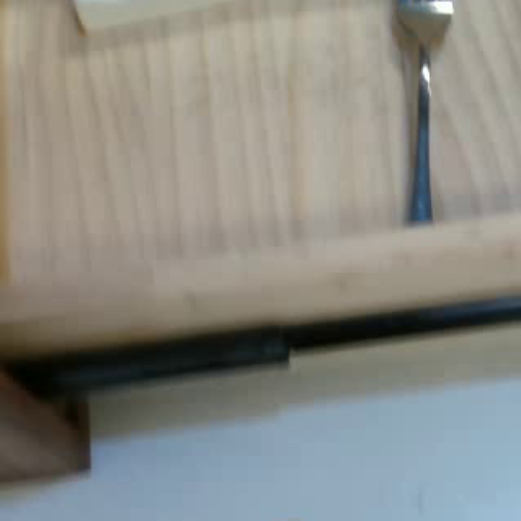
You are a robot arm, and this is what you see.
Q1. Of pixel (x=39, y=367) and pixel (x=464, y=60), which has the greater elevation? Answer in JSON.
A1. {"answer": "pixel (x=39, y=367)"}

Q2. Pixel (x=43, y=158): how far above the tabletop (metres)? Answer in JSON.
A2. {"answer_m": 0.022}

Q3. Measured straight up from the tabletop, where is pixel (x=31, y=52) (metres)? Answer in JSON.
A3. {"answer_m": 0.025}

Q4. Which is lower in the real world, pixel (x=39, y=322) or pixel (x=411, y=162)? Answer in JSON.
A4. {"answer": "pixel (x=411, y=162)"}

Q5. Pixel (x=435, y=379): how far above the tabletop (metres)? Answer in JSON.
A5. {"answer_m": 0.000}

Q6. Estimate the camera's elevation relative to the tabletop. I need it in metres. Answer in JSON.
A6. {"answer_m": 0.431}

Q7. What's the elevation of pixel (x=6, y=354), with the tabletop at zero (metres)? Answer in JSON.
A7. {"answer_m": 0.095}

